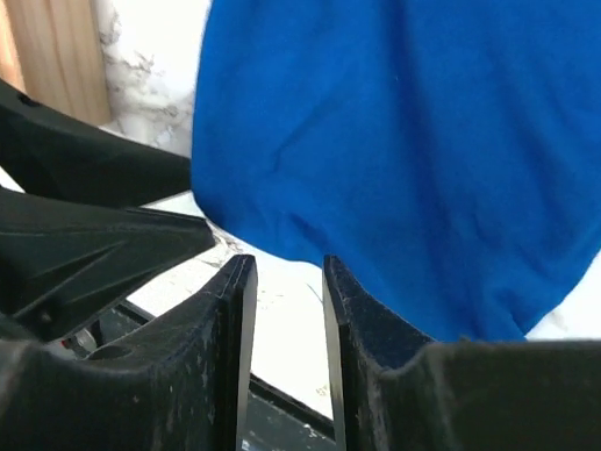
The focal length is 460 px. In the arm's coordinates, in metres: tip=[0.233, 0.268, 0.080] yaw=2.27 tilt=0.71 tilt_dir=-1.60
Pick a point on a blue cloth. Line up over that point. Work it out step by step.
Blue cloth: at (436, 102)
Spot straight below the gripper: (363, 206)
Gap right in the picture ~ 0.027 m
Gap up in the picture ~ 0.046 m
Picture right, in the arm's axes = (cos(yaw), sin(yaw)) = (cos(2.27), sin(2.27)) = (-0.644, 0.765)
Picture up, in the arm's axes = (-sin(yaw), cos(yaw)) = (-0.765, -0.644)
Move = gap right * picture right + gap up * picture up = 0.027 * (-0.644, 0.765) + 0.046 * (-0.765, -0.644) = (-0.053, -0.009) m
Goal = tip + move = (0.233, 0.268) + (-0.053, -0.009) = (0.180, 0.259) m
Length of the move = sqrt((-0.053)**2 + (-0.009)**2) = 0.054 m
Already lined up (within 0.02 m)? 0.054 >= 0.02, so no
